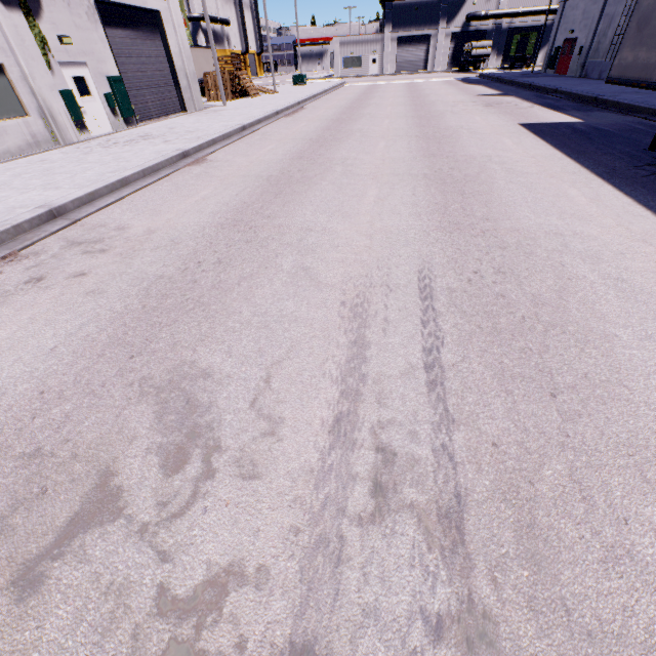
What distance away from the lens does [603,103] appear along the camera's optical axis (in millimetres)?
14609

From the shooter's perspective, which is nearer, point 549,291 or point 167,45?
point 549,291

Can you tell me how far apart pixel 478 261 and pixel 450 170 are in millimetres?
4567

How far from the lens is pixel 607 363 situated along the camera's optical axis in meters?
2.83

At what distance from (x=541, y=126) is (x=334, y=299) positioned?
12.6 metres

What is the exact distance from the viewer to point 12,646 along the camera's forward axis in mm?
1605

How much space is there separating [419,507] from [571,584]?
2.59 feet

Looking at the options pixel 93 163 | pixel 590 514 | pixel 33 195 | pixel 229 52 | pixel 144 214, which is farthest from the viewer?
pixel 229 52

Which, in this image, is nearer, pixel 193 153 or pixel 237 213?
pixel 237 213

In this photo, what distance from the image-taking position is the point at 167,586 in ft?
5.77

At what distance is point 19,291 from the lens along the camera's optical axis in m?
4.33

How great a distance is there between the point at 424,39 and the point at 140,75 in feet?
171

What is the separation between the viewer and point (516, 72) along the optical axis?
35156mm

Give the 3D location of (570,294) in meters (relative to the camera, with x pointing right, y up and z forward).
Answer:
(2.69, 0.37, 3.64)

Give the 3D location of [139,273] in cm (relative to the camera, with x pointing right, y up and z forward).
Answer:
(-261, 76, 456)

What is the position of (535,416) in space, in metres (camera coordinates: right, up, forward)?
(1.55, -0.66, 2.46)

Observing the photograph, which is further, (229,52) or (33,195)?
(229,52)

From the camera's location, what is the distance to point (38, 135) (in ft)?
39.0

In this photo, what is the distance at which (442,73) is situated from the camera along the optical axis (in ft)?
159

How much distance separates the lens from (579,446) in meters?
2.25

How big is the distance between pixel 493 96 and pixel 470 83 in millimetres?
12717

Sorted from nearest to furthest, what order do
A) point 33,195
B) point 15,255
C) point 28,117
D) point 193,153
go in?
point 15,255
point 33,195
point 193,153
point 28,117

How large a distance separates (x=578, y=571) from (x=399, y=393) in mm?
1425
